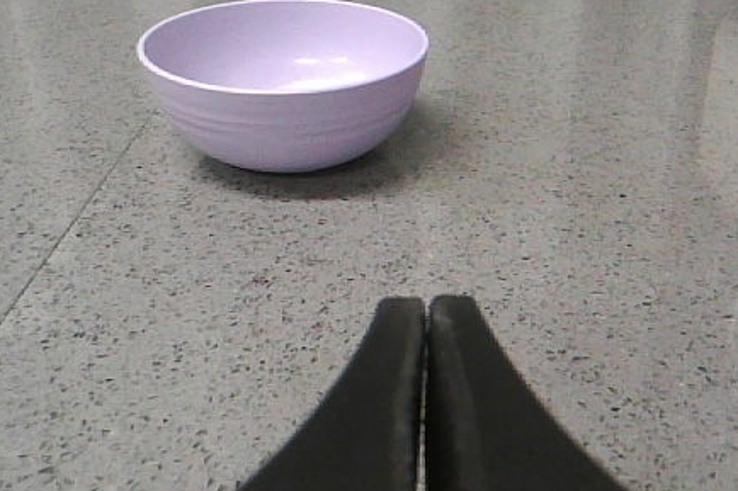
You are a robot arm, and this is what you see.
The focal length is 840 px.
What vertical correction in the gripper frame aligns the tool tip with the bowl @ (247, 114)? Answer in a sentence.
In gripper coordinates, the vertical correction needed to align with the bowl @ (247, 114) is 0.039 metres down.
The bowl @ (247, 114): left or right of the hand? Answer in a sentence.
The lateral correction needed for the bowl @ (247, 114) is to the left.
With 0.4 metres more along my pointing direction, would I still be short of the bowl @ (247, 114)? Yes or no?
no
